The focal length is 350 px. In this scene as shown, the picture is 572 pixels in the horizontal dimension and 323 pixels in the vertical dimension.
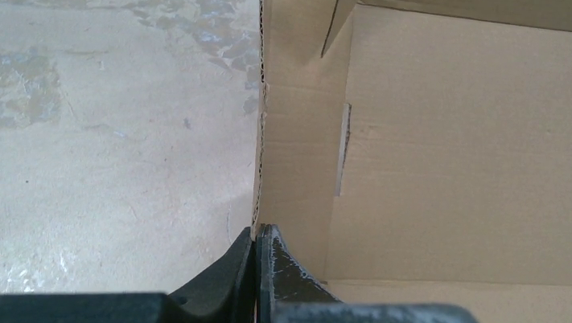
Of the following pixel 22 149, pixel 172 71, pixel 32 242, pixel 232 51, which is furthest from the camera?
pixel 232 51

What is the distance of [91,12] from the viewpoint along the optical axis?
0.33 metres

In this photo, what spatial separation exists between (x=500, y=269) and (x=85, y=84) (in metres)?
0.36

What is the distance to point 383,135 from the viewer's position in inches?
9.15

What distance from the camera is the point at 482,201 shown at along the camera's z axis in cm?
24.6

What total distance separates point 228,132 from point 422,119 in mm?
154

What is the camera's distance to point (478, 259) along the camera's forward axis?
0.832 feet

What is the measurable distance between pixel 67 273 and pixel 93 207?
0.151 ft

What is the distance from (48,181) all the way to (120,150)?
0.05 meters

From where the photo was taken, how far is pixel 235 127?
0.30m

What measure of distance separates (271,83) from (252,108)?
0.339 ft

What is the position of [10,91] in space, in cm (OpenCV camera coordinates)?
(-21.5, -5.5, 26.4)

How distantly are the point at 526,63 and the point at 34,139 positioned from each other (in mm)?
355

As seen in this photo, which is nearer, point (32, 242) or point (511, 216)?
point (32, 242)

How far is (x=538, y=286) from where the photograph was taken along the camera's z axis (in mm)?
267

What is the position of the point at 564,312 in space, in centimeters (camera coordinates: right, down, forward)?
(21.5, 11.7, 26.4)

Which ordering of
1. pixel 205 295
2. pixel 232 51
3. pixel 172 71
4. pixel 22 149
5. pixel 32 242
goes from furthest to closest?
pixel 232 51
pixel 172 71
pixel 22 149
pixel 32 242
pixel 205 295

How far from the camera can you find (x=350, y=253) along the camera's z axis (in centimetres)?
23.7

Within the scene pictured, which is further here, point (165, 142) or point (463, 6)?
point (165, 142)

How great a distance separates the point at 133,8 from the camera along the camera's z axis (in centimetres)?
34.1

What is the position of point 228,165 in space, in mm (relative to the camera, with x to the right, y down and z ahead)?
(-47, 4, 281)

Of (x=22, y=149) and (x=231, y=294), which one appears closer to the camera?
(x=231, y=294)

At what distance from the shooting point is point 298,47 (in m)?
0.22
